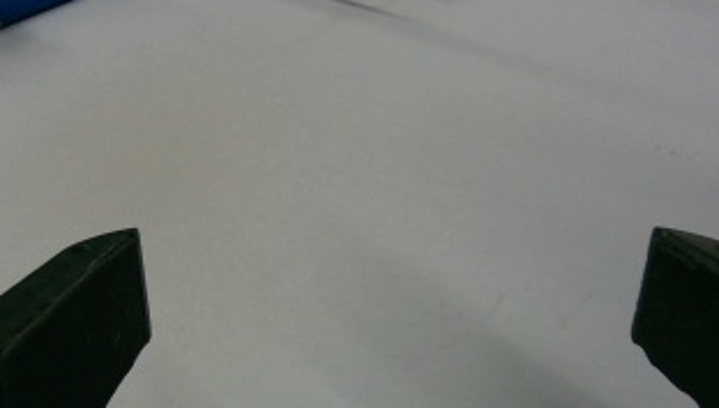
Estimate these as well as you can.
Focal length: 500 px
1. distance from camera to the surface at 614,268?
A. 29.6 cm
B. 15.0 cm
B.
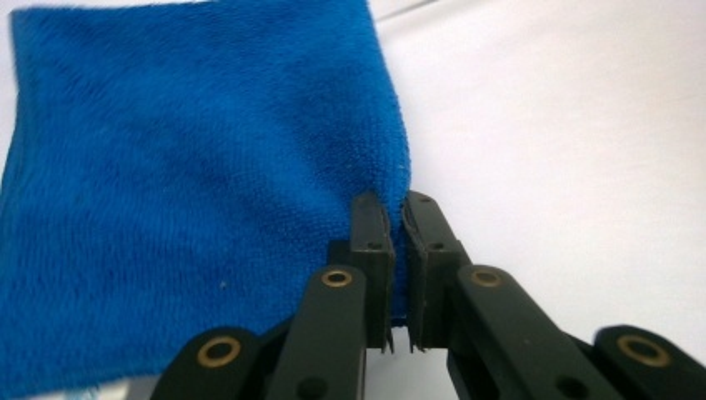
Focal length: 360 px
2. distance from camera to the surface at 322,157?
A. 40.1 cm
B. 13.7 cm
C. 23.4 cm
B.
